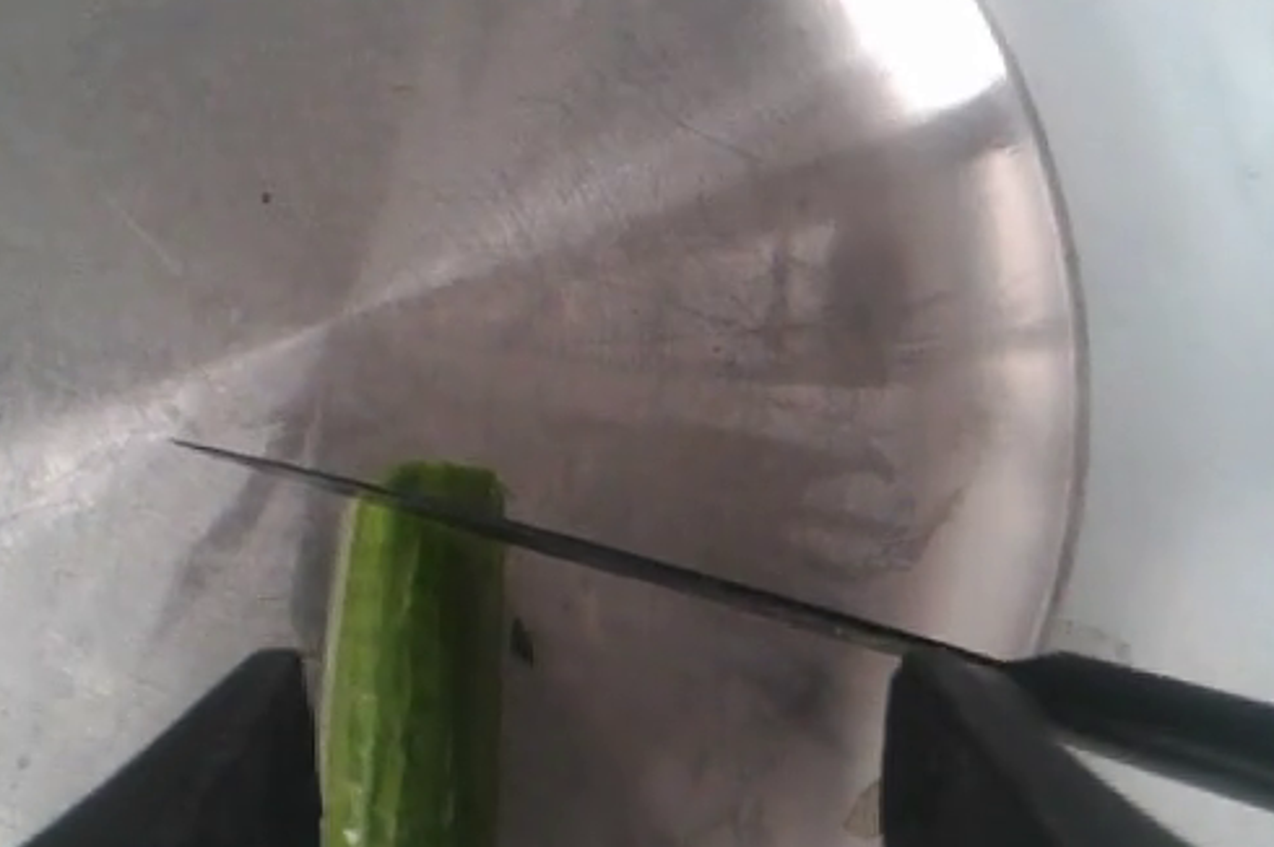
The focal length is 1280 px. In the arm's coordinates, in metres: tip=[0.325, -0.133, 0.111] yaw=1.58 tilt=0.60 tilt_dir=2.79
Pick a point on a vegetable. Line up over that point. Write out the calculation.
Vegetable: pixel (404, 801)
Spot straight below the gripper: (492, 715)
Error right in the image ≈ -0.013 m
Error up in the image ≈ -0.010 m
Image right, in the arm's axes = (cos(yaw), sin(yaw)) = (cos(1.58), sin(1.58)) = (-0.009, 1.000)
Image up, in the arm's axes = (-sin(yaw), cos(yaw)) = (-1.000, -0.009)
Move = error right * image right + error up * image up = -0.013 * (-0.009, 1.000) + (-0.010) * (-1.000, -0.009) = (0.010, -0.013) m
Target = tip + move = (0.325, -0.133) + (0.010, -0.013) = (0.335, -0.146) m
Length of the move = sqrt(0.010^2 + (-0.013)^2) = 0.016 m
Lined up before moving (within 0.02 m)? 0.016 < 0.02, so yes
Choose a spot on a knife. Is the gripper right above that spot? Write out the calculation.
Knife: pixel (669, 578)
Spot straight below the gripper: (492, 715)
Error right in the image ≈ 0.031 m
Error up in the image ≈ 0.021 m
Image right, in the arm's axes = (cos(yaw), sin(yaw)) = (cos(1.58), sin(1.58)) = (-0.009, 1.000)
Image up, in the arm's axes = (-sin(yaw), cos(yaw)) = (-1.000, -0.009)
Move = error right * image right + error up * image up = 0.031 * (-0.009, 1.000) + 0.021 * (-1.000, -0.009) = (-0.021, 0.031) m
Target = tip + move = (0.325, -0.133) + (-0.021, 0.031) = (0.304, -0.102) m
Length of the move = sqrt((-0.021)^2 + 0.031^2) = 0.037 m
Lined up (within 0.02 m)? 0.037 >= 0.02, so no
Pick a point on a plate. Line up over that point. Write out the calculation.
Plate: pixel (617, 177)
Spot straight below the gripper: (492, 715)
Error right in the image ≈ 0.023 m
Error up in the image ≈ 0.089 m
Image right, in the arm's axes = (cos(yaw), sin(yaw)) = (cos(1.58), sin(1.58)) = (-0.009, 1.000)
Image up, in the arm's axes = (-sin(yaw), cos(yaw)) = (-1.000, -0.009)
Move = error right * image right + error up * image up = 0.023 * (-0.009, 1.000) + 0.089 * (-1.000, -0.009) = (-0.089, 0.022) m
Target = tip + move = (0.325, -0.133) + (-0.089, 0.022) = (0.236, -0.111) m
Length of the move = sqrt((-0.089)^2 + 0.022^2) = 0.092 m
Lined up before moving (within 0.02 m)? 0.092 >= 0.02, so no
